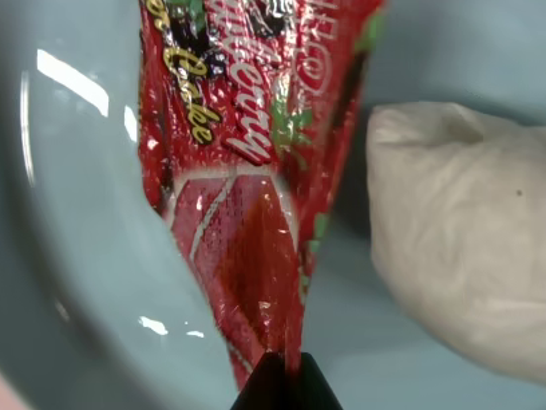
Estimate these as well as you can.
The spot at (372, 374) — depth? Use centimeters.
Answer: 10.3 centimetres
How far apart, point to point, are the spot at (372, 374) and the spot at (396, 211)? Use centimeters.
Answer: 5.6 centimetres
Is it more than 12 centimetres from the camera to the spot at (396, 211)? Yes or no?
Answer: no
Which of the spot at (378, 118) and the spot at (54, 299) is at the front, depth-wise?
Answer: the spot at (378, 118)
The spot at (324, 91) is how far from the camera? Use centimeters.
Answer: 7.8 centimetres
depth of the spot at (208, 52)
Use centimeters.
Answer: 7.8 centimetres
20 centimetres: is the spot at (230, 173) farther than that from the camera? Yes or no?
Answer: no
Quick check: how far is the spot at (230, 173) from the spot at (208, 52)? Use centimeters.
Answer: 2.2 centimetres
